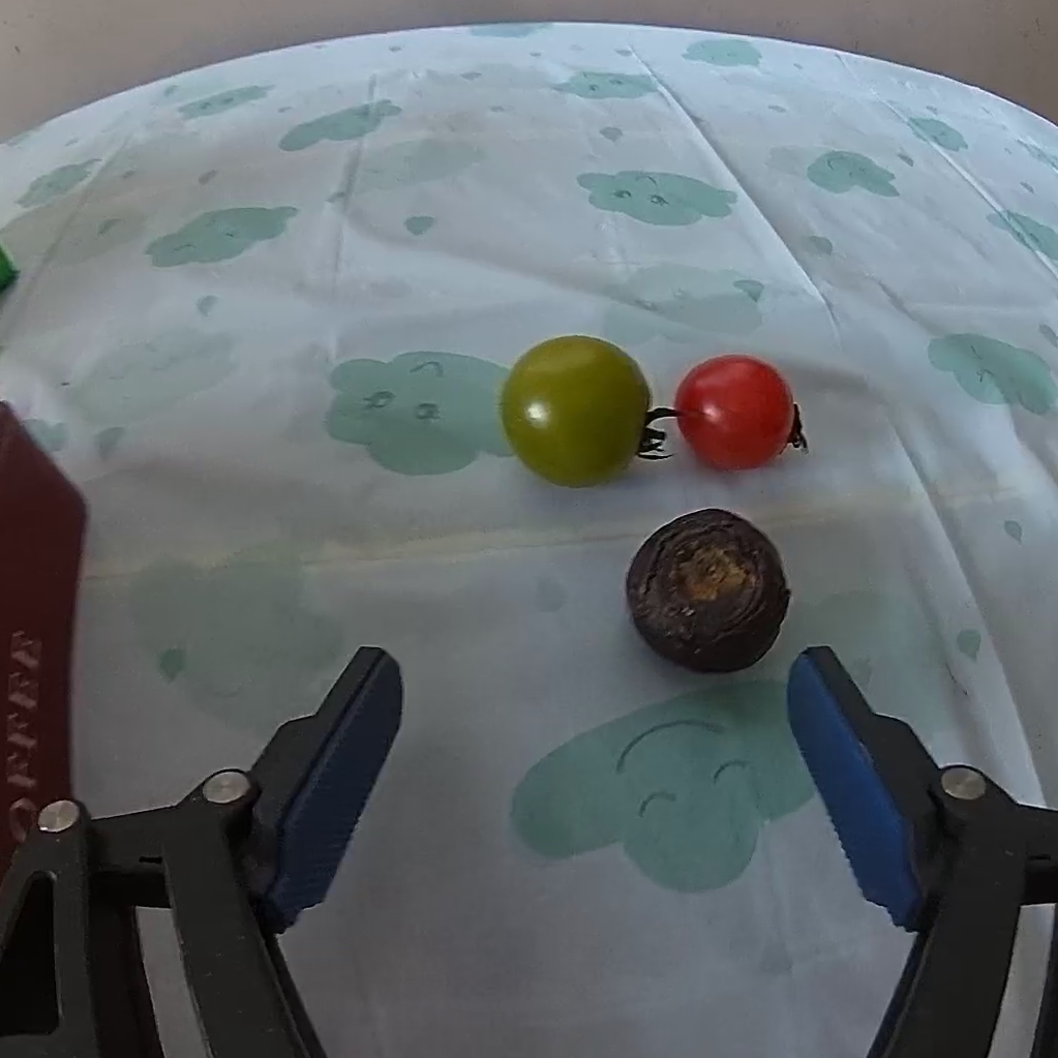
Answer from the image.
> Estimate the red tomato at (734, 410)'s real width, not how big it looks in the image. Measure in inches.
1.2 inches
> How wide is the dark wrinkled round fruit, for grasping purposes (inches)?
1.4 inches
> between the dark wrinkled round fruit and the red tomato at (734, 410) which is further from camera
the red tomato
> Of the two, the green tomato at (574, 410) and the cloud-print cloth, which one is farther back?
the cloud-print cloth
